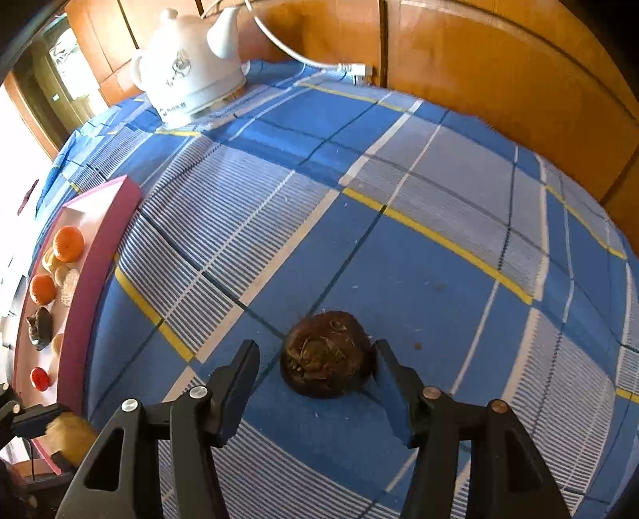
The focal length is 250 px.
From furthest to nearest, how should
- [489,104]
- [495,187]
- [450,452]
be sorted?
[489,104] > [495,187] > [450,452]

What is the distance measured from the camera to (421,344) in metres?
0.125

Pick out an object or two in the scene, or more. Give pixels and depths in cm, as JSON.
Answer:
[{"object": "brown fruit", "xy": [326, 353], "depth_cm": 10.5}]

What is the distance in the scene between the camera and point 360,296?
5.52 inches

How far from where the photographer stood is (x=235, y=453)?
0.105 metres

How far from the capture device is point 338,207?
0.167 metres

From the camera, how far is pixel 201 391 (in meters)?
0.072

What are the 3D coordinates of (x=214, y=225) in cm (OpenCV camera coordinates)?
(-7.5, -4.0, 17.0)

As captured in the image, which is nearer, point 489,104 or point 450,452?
point 450,452

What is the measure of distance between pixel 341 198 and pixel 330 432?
0.495ft

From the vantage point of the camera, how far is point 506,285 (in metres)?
0.130

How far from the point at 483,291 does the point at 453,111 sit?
0.795 feet

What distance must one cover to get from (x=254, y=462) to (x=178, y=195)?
8.17 inches

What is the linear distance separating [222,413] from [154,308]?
0.117 meters

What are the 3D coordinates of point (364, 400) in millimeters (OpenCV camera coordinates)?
(26, 64, 116)

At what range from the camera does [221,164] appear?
0.196 meters

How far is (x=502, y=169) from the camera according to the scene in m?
0.172

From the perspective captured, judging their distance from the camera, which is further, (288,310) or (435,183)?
(435,183)
